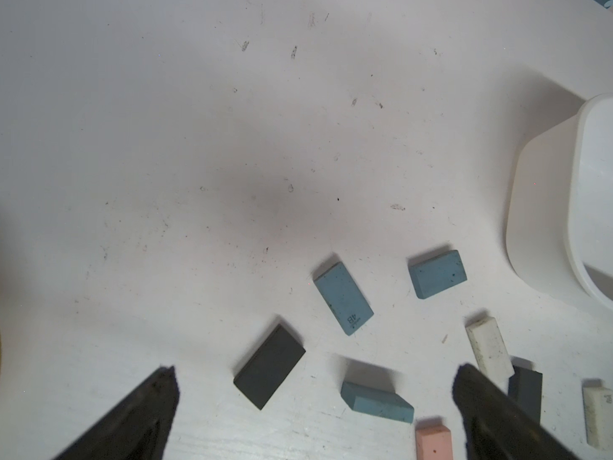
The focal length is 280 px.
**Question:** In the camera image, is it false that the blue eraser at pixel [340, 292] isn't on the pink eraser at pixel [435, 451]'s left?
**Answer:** yes

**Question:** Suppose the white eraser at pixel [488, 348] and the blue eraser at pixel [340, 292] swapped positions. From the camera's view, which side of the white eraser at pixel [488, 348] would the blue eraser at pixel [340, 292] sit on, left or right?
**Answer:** right

